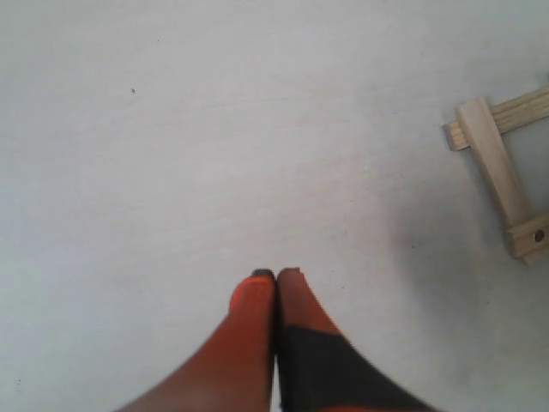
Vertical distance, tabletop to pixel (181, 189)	0.000 meters
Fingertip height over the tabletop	0.128 meters
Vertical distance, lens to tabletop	0.248 meters
